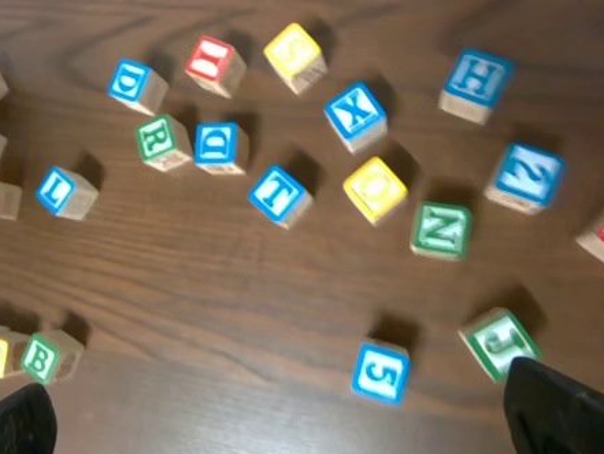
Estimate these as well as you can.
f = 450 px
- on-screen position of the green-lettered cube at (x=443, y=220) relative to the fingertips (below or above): above
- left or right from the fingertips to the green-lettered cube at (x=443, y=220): right
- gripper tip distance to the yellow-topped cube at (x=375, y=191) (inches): 8.4
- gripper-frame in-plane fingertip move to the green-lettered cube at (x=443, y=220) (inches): right 4.3, down 1.1
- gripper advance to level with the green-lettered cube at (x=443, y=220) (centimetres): 18.2
